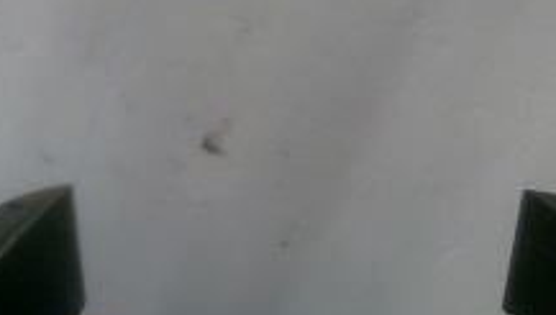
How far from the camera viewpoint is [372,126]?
0.608 feet

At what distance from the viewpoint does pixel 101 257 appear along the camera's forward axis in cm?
19.5

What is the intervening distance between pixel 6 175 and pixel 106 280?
0.168ft

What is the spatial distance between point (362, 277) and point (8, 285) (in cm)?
14.3

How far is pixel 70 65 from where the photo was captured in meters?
0.182

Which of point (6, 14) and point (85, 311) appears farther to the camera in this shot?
point (85, 311)

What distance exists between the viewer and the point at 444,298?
0.197 meters

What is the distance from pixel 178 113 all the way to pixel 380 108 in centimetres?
6.6

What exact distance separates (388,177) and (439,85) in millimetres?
33

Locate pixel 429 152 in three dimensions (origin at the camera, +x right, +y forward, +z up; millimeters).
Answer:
(49, 187, 1)

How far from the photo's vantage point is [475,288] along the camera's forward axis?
0.196m

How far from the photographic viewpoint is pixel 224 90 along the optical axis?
0.183 metres

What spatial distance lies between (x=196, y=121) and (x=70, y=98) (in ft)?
0.141

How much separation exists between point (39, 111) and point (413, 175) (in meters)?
0.128

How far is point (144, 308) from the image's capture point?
0.198 meters

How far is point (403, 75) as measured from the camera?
0.182m

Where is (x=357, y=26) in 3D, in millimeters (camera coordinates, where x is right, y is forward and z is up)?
(24, 179, 40)

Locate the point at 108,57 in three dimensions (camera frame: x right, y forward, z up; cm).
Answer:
(-5.5, 18.1, 3.3)

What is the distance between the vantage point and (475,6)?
178mm
